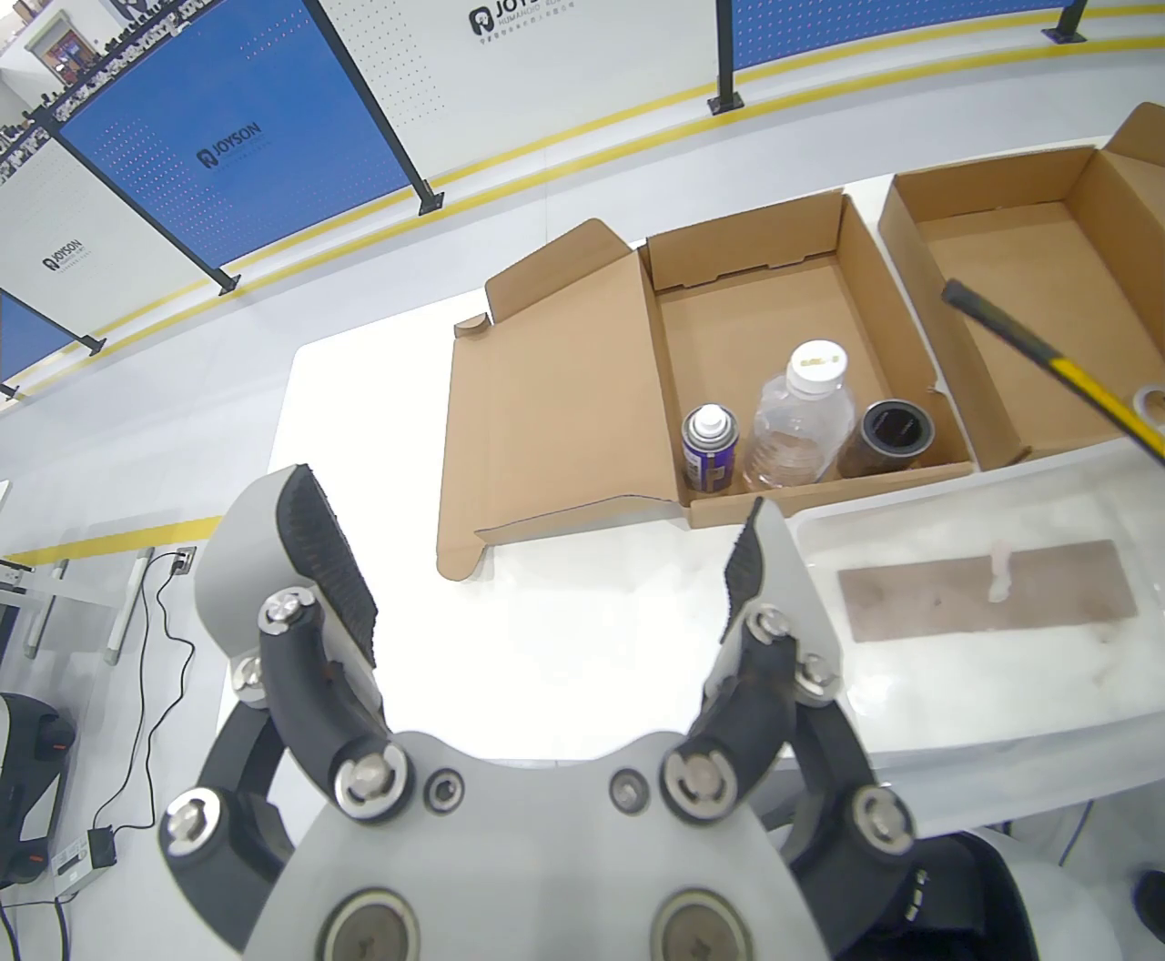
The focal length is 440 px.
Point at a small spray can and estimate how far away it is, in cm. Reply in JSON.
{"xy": [710, 431], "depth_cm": 34.0}
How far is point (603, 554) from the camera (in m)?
0.43
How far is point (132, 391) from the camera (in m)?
2.45
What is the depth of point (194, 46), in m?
1.58
